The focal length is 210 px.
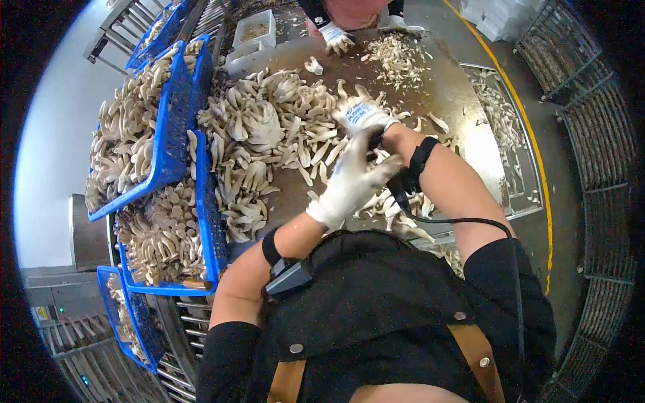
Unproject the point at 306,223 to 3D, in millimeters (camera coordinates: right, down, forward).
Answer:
(-30, 21, 275)

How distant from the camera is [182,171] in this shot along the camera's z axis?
0.460 metres

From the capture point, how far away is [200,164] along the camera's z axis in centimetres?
48.2

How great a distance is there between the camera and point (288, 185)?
62.0 cm

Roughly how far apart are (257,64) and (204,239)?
2.409 ft

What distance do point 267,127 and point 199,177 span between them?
0.771ft

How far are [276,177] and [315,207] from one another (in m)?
0.376

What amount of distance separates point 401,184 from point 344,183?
0.301 ft

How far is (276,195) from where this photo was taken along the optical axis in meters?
0.619

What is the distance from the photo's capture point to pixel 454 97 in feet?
1.851

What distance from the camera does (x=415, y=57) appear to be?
1.964ft

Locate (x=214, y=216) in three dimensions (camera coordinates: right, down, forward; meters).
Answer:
(-0.353, 0.025, 0.564)

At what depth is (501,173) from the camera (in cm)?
54.2

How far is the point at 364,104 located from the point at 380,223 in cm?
32.9

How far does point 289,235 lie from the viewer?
275 mm

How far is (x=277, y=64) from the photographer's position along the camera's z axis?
26.36 inches

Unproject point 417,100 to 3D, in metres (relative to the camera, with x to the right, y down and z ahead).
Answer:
(0.300, -0.366, 0.585)
